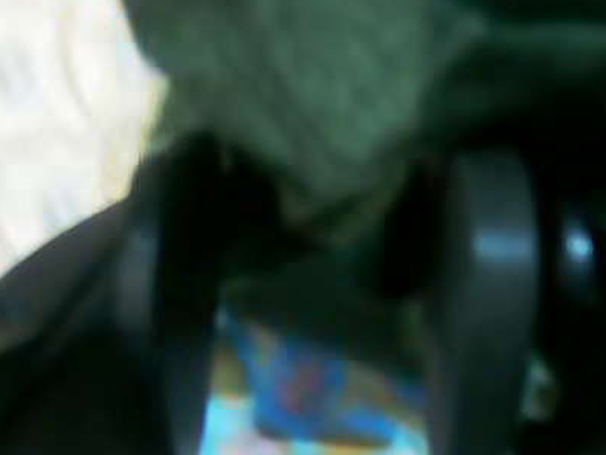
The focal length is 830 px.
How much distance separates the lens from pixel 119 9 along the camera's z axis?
0.161 meters

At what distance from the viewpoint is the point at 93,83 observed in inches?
6.63

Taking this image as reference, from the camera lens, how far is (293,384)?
0.179 metres

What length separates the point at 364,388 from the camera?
17.5 centimetres

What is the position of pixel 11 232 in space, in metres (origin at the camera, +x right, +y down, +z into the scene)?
(-0.063, 0.001, 0.185)

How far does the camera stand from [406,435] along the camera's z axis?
0.581 feet

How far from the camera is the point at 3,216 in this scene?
0.602ft

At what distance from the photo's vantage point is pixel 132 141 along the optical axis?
17.0cm

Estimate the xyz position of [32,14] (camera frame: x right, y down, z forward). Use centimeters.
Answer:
(-5.3, -4.2, 16.7)

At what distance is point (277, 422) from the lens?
184 mm

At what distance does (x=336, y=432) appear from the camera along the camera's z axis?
0.594 feet
